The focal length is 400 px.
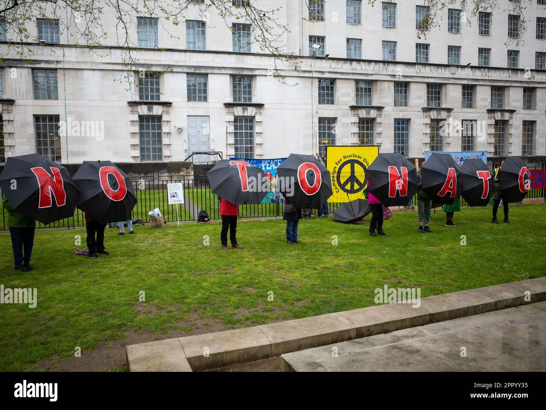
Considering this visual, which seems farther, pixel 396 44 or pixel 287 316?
pixel 396 44

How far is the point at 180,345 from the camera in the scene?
5.10m

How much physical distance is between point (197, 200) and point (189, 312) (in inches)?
498

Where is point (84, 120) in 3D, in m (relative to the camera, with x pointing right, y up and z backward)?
(-14.10, 6.33, -30.06)

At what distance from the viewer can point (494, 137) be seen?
137ft

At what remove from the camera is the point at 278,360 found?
518cm

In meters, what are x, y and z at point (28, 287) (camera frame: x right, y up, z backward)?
(-4.95, -1.67, -8.13)

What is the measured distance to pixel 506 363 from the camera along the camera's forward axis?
4658 millimetres

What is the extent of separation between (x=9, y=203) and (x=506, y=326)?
9.73 meters

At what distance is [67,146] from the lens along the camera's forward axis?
29988 mm

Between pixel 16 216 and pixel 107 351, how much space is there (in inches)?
219

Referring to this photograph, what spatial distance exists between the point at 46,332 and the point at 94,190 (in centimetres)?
450

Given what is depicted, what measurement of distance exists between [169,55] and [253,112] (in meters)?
7.90

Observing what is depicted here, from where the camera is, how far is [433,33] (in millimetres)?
40987

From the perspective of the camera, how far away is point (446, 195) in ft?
43.3

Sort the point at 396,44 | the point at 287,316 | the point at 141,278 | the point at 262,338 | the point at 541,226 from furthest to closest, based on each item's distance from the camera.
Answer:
the point at 396,44, the point at 541,226, the point at 141,278, the point at 287,316, the point at 262,338

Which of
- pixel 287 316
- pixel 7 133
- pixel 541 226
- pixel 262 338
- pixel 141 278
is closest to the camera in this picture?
pixel 262 338

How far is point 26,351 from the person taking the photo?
538cm

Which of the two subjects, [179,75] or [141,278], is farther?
[179,75]

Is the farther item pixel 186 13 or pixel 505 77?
pixel 505 77

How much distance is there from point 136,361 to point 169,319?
185 centimetres

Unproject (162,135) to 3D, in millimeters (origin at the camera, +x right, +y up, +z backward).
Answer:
(-8790, 5534, -31989)

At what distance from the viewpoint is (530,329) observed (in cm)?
565
